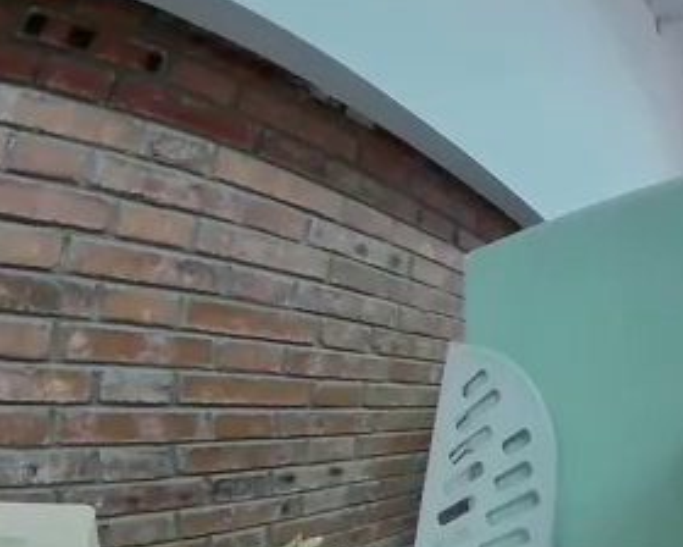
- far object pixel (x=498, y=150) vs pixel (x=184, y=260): Pixel (x=498, y=150)
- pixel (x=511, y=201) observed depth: 86.1 centimeters
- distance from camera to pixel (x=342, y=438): 74.2 centimeters
